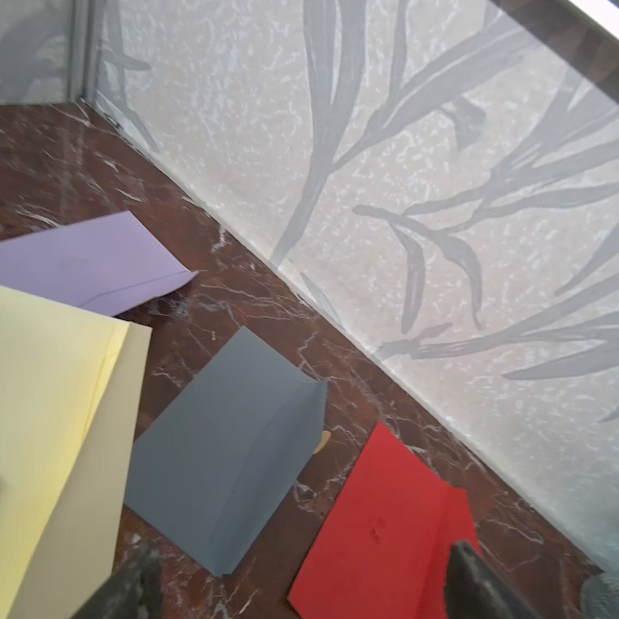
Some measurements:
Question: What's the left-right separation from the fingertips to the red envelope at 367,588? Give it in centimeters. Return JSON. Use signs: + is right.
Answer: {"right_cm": 5.7}

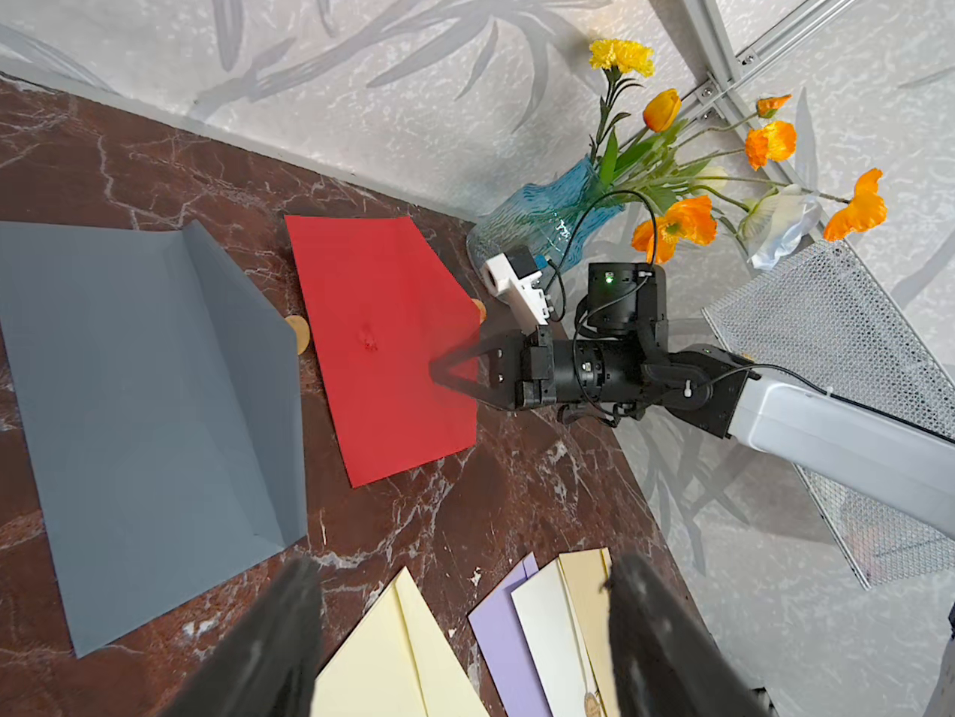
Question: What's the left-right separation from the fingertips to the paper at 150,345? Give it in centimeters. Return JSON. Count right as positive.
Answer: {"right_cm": -19.6}

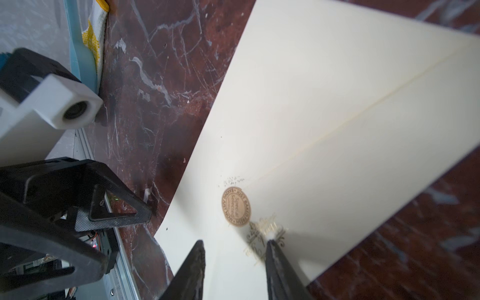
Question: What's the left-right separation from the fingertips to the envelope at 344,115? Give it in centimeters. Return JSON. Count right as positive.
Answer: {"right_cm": 4.7}

